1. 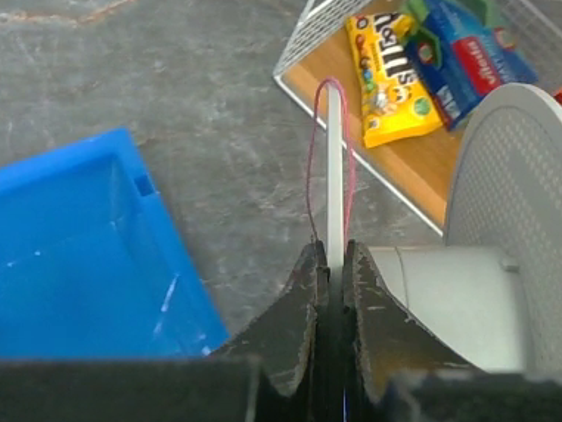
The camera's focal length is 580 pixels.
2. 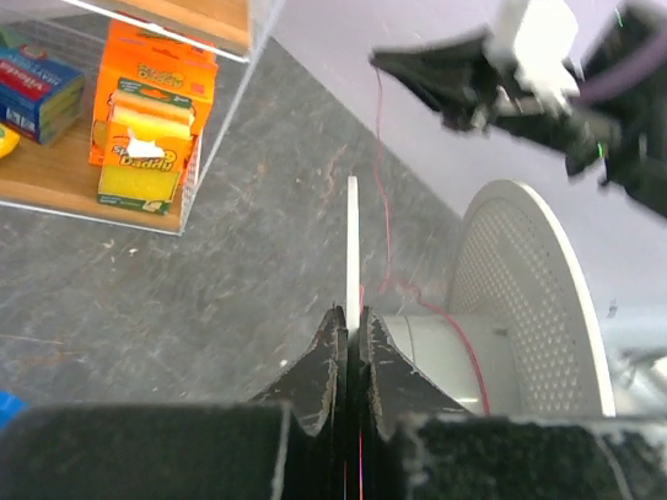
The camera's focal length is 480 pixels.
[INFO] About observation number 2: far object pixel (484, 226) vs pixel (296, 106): pixel (296, 106)
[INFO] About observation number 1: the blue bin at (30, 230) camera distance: 36.4 centimeters
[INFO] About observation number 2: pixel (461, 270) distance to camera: 22.9 centimeters
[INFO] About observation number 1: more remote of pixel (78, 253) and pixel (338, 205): pixel (78, 253)
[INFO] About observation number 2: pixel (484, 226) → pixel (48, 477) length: 18.9 centimeters
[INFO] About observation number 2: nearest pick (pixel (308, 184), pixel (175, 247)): pixel (175, 247)
